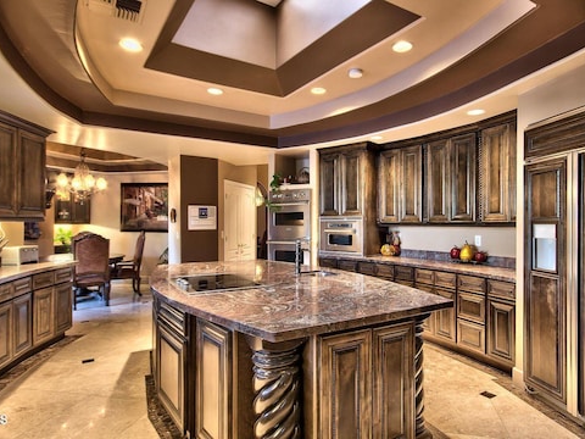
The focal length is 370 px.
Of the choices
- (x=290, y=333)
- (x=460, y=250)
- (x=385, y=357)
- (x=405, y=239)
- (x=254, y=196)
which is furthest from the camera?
(x=254, y=196)

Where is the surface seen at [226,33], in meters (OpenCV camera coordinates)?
(-0.54, -1.54, 3.13)

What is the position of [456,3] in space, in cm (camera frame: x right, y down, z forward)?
(101, -133, 221)

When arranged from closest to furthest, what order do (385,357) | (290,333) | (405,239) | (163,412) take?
1. (290,333)
2. (385,357)
3. (163,412)
4. (405,239)

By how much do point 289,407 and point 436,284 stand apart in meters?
2.52

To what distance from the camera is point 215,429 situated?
6.26ft

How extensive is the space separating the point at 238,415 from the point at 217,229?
181 inches

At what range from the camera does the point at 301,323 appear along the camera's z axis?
1.57 metres

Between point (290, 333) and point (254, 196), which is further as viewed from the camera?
point (254, 196)

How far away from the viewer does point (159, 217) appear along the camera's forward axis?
808 centimetres

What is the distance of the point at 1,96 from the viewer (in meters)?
3.22

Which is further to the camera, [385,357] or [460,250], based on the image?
[460,250]

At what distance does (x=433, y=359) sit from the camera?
3494mm

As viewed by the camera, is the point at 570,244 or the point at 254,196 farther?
the point at 254,196

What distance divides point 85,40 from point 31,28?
566mm

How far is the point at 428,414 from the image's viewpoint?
250 cm

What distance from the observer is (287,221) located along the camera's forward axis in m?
5.47

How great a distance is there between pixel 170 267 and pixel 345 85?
243 cm

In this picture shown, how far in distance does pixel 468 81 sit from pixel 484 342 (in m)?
2.31

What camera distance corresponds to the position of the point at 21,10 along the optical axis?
2.16m

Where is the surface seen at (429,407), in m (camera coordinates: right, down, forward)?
(0.99, 1.35, 2.58)

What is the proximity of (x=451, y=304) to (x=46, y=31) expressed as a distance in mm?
2852

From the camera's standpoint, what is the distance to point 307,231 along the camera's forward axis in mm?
5234
